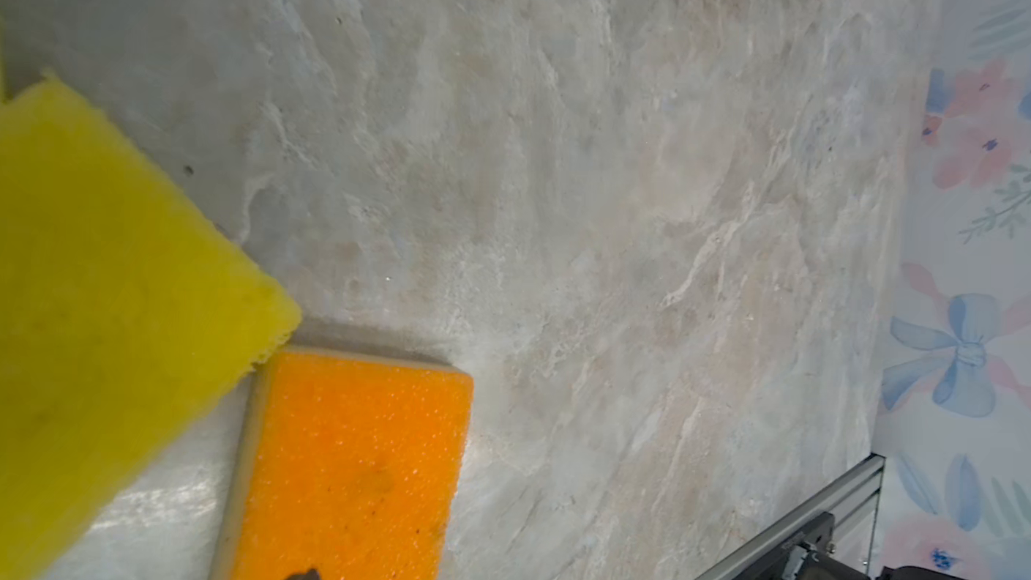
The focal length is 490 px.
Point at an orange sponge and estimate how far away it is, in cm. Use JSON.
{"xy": [357, 425], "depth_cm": 15.5}
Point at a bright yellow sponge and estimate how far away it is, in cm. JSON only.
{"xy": [69, 313], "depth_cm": 10.8}
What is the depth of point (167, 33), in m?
0.126
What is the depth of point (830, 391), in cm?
50.2
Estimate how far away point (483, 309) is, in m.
0.204
